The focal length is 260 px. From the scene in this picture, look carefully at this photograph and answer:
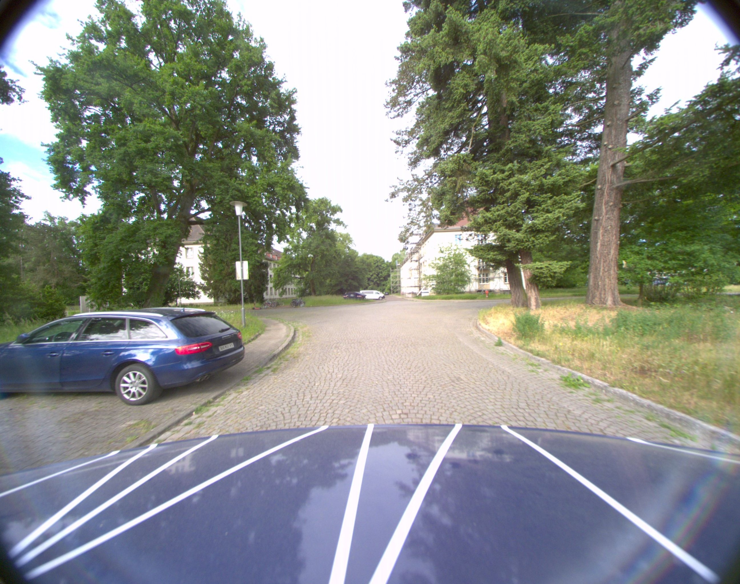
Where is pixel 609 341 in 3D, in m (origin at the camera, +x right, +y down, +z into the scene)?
(5.39, 1.06, 5.89)

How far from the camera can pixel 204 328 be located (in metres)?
4.98

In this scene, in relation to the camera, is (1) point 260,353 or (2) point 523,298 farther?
(2) point 523,298

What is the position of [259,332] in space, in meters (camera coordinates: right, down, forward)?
(-4.84, 1.62, 11.28)

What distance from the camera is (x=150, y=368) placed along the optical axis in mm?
3869

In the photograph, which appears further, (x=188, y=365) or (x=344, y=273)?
(x=344, y=273)

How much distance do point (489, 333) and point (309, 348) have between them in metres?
6.33

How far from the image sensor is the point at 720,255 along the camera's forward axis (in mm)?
8541

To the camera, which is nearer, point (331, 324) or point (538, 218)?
point (538, 218)

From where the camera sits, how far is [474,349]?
24.8 feet

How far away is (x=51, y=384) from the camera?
3935 mm

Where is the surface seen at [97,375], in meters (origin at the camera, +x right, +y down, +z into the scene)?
(-4.13, 1.21, 3.91)

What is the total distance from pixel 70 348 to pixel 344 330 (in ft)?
28.2

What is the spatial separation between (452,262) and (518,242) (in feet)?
98.2

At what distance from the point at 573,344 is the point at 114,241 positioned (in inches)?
911

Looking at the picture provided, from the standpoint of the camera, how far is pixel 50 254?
60.3m

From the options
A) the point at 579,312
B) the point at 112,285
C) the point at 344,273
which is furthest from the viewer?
the point at 344,273

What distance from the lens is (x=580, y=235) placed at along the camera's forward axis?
46.1 feet

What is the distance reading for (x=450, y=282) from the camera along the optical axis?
3987 centimetres

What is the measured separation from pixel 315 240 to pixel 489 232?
160 ft

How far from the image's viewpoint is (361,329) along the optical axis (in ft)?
38.9

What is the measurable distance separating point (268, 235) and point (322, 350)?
22453mm

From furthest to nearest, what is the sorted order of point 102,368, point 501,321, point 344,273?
point 344,273, point 501,321, point 102,368
